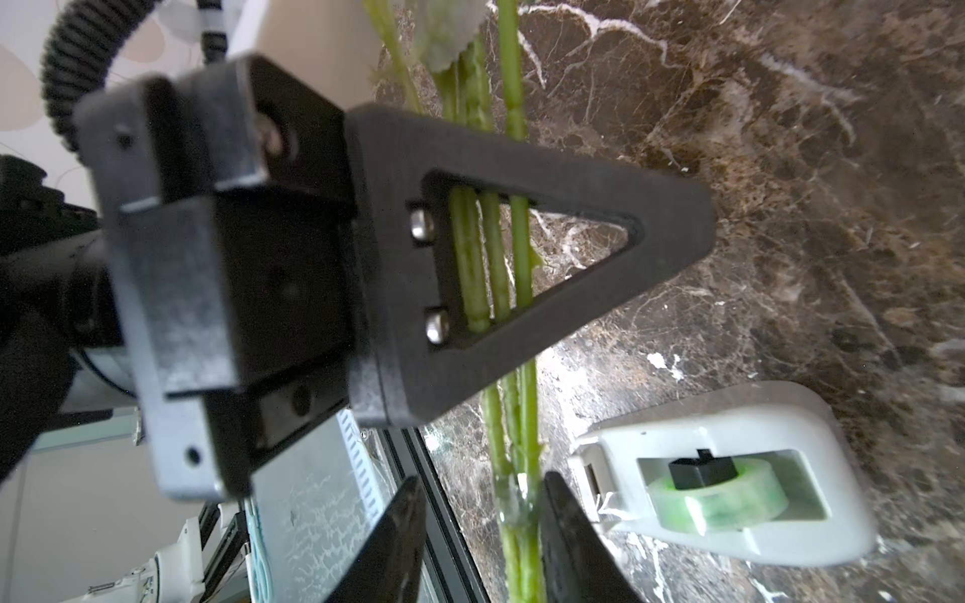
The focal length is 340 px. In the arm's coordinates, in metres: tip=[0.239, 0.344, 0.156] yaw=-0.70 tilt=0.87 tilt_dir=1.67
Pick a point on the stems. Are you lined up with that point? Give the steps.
Stems: at (516, 406)
Going straight down, the gripper lands at: (487, 489)
Offset right in the image ~ 0.011 m
Offset up in the image ~ 0.023 m
Image right, in the arm's axes = (cos(yaw), sin(yaw)) = (cos(-0.70), sin(-0.70)) = (0.765, -0.644)
Image up, in the arm's axes = (-sin(yaw), cos(yaw)) = (0.644, 0.765)
Move = offset right * image right + offset up * image up = 0.011 * (0.765, -0.644) + 0.023 * (0.644, 0.765) = (0.023, 0.011) m
Target = tip + move = (0.239, 0.344) + (0.023, 0.011) = (0.262, 0.355) m
Length of the move = sqrt(0.023**2 + 0.011**2) = 0.025 m
Lined up (within 0.02 m)? 0.025 >= 0.02, so no
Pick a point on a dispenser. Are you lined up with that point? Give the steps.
Dispenser: at (731, 470)
Going straight down, the gripper lands at: (487, 489)
Offset right in the image ~ 0.049 m
Offset up in the image ~ -0.008 m (measured in the arm's xy plane; from this camera angle, the point appears above the landing spot)
Image right, in the arm's axes = (cos(yaw), sin(yaw)) = (cos(-0.70), sin(-0.70)) = (0.765, -0.644)
Image up, in the arm's axes = (-sin(yaw), cos(yaw)) = (0.644, 0.765)
Move = offset right * image right + offset up * image up = 0.049 * (0.765, -0.644) + (-0.008) * (0.644, 0.765) = (0.032, -0.038) m
Target = tip + move = (0.239, 0.344) + (0.032, -0.038) = (0.271, 0.306) m
Length of the move = sqrt(0.032**2 + (-0.038)**2) = 0.050 m
Lined up (within 0.02 m)? 0.050 >= 0.02, so no
